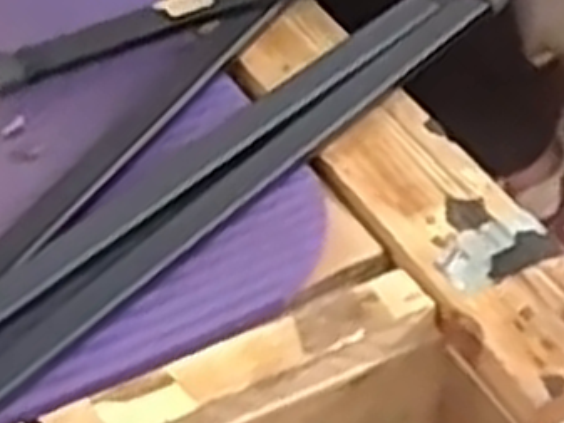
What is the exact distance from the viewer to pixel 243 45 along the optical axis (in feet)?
2.45

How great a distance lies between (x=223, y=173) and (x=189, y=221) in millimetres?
37

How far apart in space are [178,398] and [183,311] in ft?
0.16

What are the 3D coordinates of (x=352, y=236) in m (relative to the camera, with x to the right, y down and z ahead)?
(0.035, 0.013, 0.647)

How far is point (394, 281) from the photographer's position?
2.059ft

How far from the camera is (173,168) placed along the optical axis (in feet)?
2.18

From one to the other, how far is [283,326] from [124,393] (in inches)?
3.20

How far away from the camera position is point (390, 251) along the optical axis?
641 millimetres

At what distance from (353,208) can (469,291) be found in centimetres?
7.7

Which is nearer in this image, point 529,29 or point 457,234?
point 457,234

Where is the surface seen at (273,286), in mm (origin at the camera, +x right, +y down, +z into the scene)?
(-4, 36, 621)

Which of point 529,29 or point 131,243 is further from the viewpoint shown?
point 529,29

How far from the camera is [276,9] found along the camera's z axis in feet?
2.53

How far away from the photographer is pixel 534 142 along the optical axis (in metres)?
1.05

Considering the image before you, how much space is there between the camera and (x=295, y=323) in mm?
609

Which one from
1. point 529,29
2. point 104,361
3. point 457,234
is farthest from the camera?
point 529,29

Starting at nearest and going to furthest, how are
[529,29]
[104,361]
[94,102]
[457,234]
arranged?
[104,361], [457,234], [94,102], [529,29]

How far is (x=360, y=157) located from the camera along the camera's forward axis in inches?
26.82

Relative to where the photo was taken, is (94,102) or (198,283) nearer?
(198,283)

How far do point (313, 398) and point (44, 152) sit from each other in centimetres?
21.1

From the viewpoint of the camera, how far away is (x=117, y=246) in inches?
24.41

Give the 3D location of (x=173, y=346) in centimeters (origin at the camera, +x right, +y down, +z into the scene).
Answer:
(-5.0, 6.2, 59.8)

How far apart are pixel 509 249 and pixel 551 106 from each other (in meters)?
0.43
